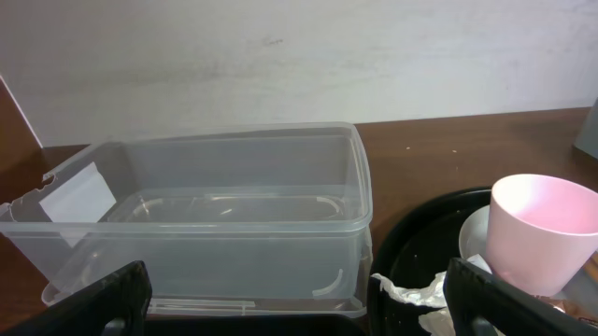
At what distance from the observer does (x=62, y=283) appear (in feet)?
1.004

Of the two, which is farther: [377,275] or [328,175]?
[328,175]

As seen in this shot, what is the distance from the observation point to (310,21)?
1.746 feet

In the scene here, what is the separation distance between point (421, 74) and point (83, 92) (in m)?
0.663

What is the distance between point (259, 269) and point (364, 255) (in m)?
0.118

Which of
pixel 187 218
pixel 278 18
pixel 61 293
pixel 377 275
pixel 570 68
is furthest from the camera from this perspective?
pixel 570 68

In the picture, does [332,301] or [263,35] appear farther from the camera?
[263,35]

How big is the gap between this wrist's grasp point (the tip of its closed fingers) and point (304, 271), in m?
0.170

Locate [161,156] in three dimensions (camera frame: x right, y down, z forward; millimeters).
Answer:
(-186, -17, 408)

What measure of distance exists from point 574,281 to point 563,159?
0.268 metres

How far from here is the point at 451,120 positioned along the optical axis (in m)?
0.604

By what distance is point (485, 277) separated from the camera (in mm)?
77

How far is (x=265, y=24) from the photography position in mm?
535

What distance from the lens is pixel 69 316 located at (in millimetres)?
63

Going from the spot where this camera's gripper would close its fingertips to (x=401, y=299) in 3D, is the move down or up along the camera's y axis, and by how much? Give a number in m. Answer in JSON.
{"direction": "down", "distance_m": 0.065}

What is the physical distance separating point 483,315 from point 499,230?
20.6cm

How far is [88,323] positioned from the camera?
6.8 centimetres

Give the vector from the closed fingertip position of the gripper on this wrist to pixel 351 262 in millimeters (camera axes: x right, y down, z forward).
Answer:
(45, 45, 158)

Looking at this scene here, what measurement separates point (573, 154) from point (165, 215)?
2.013 feet

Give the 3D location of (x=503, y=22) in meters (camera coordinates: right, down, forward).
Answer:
(0.363, -0.260, 0.534)

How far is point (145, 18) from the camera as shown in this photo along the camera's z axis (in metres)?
0.529

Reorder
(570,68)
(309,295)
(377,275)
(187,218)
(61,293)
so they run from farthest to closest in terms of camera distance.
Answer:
1. (570,68)
2. (187,218)
3. (61,293)
4. (309,295)
5. (377,275)

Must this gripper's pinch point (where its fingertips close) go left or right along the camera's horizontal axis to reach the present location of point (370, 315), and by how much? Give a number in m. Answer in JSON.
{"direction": "right", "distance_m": 0.060}

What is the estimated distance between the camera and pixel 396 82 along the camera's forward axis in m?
0.586

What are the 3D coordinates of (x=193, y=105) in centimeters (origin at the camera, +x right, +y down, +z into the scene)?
(-21.2, -12.7, 60.9)

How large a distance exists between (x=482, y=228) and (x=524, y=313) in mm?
300
